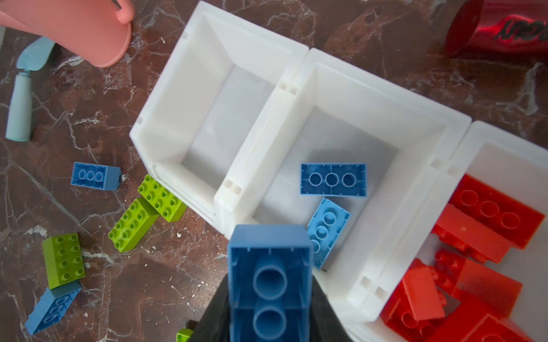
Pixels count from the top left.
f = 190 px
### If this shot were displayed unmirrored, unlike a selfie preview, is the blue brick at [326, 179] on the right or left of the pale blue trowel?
right

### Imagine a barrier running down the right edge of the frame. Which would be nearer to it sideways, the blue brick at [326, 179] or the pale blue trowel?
the blue brick

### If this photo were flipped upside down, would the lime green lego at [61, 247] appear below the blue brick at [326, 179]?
no

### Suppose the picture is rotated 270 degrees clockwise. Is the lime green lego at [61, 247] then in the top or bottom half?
bottom

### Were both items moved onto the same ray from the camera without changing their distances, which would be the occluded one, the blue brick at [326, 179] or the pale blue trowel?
the pale blue trowel

